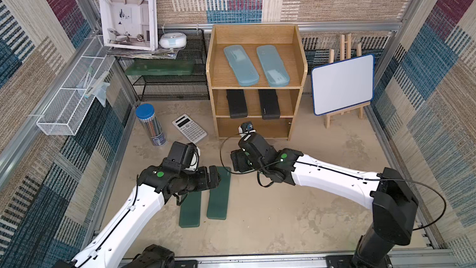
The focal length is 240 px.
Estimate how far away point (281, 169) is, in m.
0.585
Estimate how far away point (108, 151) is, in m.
1.040
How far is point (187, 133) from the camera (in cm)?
108.0
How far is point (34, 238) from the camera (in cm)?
66.3
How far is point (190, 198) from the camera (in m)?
0.908
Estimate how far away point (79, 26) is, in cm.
87.1
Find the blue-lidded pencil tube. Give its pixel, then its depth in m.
(145, 112), 0.908 m
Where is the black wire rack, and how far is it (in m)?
(146, 87), 1.183 m
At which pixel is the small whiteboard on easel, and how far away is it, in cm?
(337, 86), 100.5 cm
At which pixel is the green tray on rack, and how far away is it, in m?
(138, 66), 1.009 m
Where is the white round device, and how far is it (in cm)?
(170, 40), 88.5 cm
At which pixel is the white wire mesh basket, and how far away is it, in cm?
(65, 114), 71.9 cm
